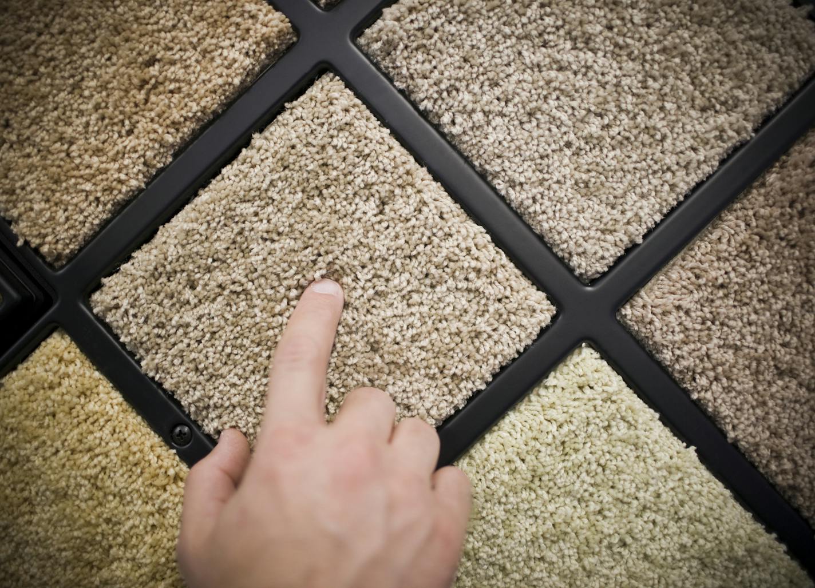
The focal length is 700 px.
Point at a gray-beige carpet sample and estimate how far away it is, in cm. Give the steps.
Position in the image: (313, 234)
Endpoints: (104, 279), (541, 292)
Span in pixels = √((541 - 104)² + (292 - 279)²) = 437 px
Actual span ≈ 17.0 cm
Depth = focal length · actual span / span in pixels = 700 · 17.0 / 437 = 27.2 cm
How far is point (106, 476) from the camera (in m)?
0.28
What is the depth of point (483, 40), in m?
0.27
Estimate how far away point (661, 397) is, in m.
0.28
